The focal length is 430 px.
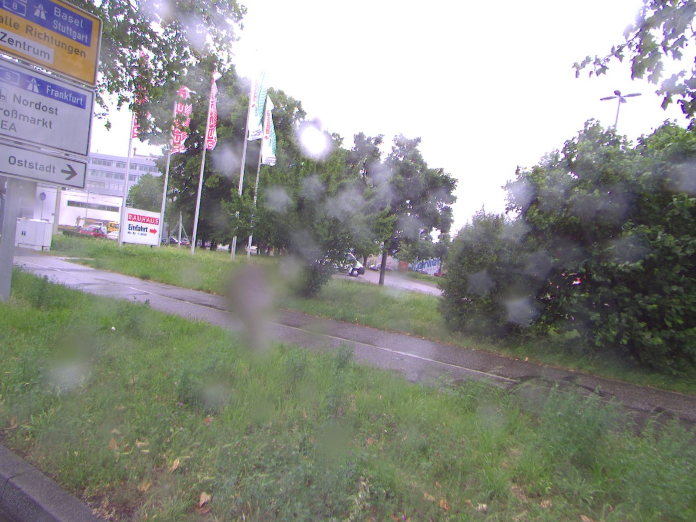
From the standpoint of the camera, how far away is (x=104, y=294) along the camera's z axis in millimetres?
9156

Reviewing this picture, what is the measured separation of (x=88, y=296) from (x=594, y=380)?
9.41 meters

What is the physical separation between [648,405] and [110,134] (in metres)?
9.52

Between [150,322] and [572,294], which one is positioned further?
[572,294]

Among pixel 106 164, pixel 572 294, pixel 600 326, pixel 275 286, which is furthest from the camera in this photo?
pixel 275 286

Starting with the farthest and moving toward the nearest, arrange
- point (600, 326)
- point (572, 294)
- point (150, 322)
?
point (572, 294)
point (600, 326)
point (150, 322)

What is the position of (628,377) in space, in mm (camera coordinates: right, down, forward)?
(4981, 1995, 7696)

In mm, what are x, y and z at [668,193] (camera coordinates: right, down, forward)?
(5917, -1188, 8087)

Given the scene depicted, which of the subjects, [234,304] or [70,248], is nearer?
[234,304]

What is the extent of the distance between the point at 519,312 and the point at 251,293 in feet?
25.3

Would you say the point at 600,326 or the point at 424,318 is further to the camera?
the point at 424,318

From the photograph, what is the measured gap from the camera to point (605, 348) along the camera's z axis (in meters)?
8.46

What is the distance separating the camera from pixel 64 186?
23.9 feet

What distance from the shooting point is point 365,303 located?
13772 mm

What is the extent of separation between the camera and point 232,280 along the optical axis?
1641 centimetres

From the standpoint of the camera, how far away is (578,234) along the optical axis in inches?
387

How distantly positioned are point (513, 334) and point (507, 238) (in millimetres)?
2503

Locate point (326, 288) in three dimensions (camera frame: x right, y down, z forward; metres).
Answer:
(-0.82, 0.99, 16.19)

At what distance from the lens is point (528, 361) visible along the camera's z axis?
27.3 ft

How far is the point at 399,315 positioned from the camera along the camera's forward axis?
37.3ft

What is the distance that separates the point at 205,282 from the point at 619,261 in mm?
11440

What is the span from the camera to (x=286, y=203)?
12.3m

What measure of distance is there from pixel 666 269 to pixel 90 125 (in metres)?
10.3
